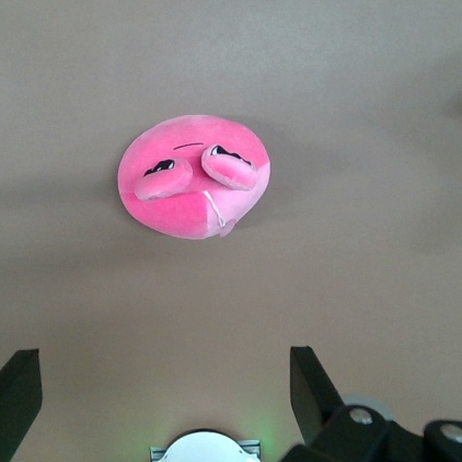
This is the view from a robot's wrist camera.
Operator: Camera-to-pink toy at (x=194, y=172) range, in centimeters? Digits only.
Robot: 45.1
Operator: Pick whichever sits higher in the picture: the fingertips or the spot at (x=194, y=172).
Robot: the spot at (x=194, y=172)
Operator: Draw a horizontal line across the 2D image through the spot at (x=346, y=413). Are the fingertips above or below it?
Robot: above
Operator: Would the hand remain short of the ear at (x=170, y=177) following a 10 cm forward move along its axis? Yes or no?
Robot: yes
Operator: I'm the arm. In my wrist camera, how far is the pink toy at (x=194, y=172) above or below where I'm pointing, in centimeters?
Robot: 5.6 up
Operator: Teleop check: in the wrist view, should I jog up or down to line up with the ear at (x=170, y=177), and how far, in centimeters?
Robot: 5.3 up
